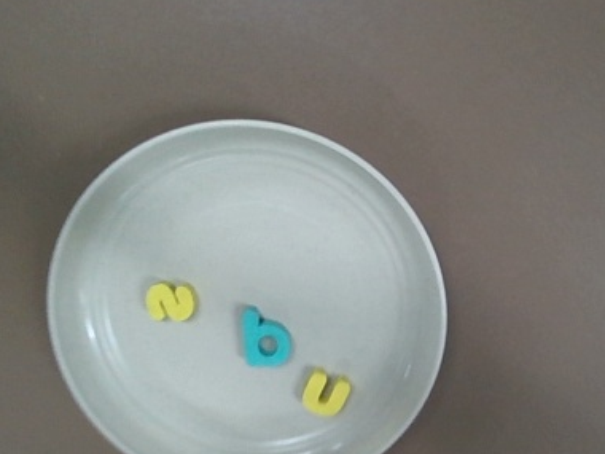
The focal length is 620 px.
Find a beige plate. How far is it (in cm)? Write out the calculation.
Pixel: (322, 211)
Endpoints: (46, 309), (446, 309)
Apparent span = 446 - 46 = 400 px
True span: about 20.0 cm
Distance from the camera = focal length * true span / apparent span = 620 * 20.0 / 400 = 31.0 cm
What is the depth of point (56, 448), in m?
0.354
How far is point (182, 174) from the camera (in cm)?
29.8
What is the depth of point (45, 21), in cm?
28.5
